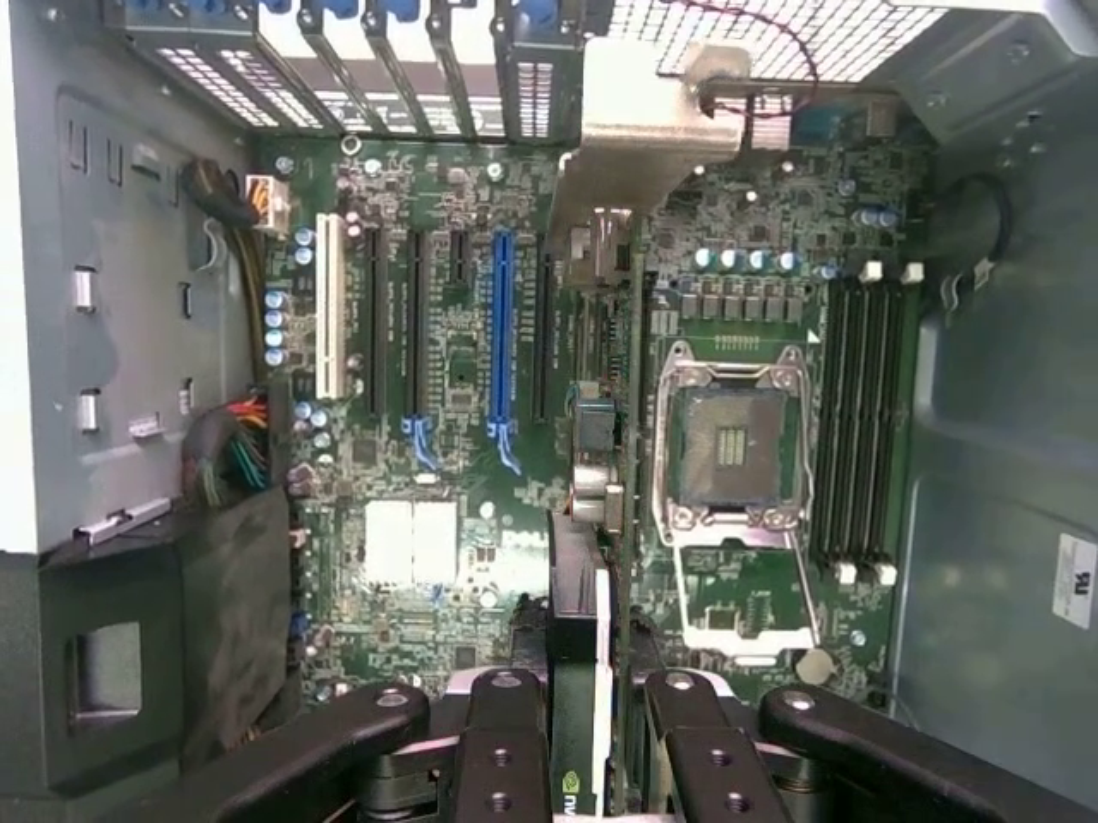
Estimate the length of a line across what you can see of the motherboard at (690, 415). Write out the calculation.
Actual span ≈ 30.3 cm
Endpoints: (294, 424), (907, 411)
Span in the image = √((907 − 294)² + (424 − 411)²) = 613 px
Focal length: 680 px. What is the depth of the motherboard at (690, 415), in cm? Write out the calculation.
Depth = focal length × actual span ÷ span in the image = 680 × 30.3 ÷ 613 = 33.6 cm
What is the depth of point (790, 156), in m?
0.324
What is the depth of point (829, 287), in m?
0.330
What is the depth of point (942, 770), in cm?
8.2
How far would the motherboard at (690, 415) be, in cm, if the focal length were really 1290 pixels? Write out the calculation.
Depth = focal length × actual span ÷ span in the image = 1290 × 30.3 ÷ 613 = 63.8 cm
